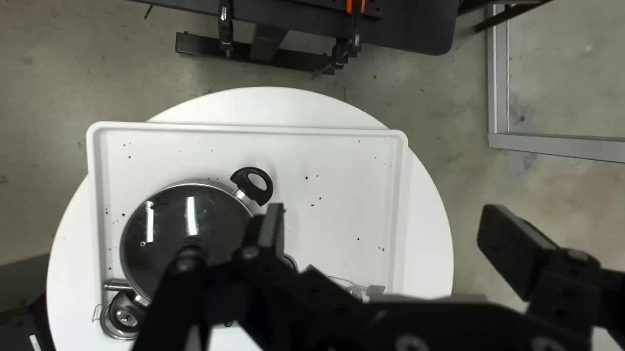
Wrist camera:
Operator: Note to self: check how much farther the lid at 176,229 is from the camera than point 494,246.
A) 27.4 centimeters B) 14.6 centimeters C) 7.8 centimeters D) 51.3 centimeters
Robot: D) 51.3 centimeters
Operator: In this image, which is closer: point 415,141 or point 157,177?
A) point 157,177 B) point 415,141
Robot: A) point 157,177
Operator: Seen from the camera, which is farther off, point 377,271 or point 392,63?
A) point 377,271 B) point 392,63
Robot: B) point 392,63
Operator: Distance of point 190,325 from the lens?
A) 60.9 centimeters B) 31.5 centimeters C) 16.3 centimeters D) 8.4 centimeters
Robot: D) 8.4 centimeters
